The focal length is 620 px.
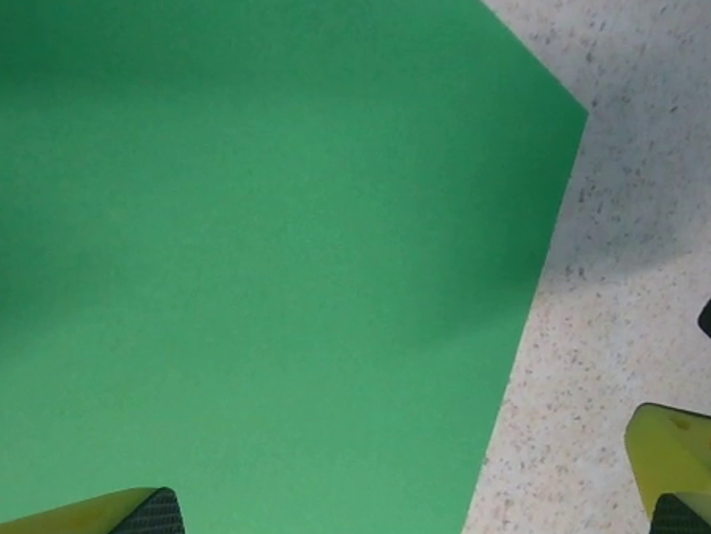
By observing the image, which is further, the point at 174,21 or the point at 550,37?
the point at 550,37

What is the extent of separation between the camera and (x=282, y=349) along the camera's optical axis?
160 millimetres

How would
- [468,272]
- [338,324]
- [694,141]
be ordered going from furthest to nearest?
[694,141] → [468,272] → [338,324]

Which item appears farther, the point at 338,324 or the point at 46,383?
the point at 338,324

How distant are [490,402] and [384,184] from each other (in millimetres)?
97

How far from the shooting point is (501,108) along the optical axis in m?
0.20

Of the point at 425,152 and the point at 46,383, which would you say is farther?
the point at 425,152

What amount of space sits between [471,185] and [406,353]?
2.27 inches

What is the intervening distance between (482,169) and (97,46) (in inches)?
4.73

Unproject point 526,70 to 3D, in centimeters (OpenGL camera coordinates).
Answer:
(5.8, 6.7, -20.8)

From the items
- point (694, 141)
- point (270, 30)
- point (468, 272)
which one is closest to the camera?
point (270, 30)

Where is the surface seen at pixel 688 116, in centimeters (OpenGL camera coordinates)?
(16.5, 7.5, -29.5)

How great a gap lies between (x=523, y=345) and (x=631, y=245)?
8.7cm

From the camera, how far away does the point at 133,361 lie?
136 mm

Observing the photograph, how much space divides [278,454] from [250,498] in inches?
0.52

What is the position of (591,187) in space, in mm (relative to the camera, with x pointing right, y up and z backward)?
(97, 33, -246)

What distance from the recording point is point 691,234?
32.1 cm

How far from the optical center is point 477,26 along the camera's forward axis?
189 mm

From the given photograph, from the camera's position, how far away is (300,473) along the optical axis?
17.0cm

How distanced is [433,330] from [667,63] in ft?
0.59

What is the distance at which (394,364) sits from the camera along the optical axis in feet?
0.61

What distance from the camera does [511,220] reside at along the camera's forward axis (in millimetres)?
214

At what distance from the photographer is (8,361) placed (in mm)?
120
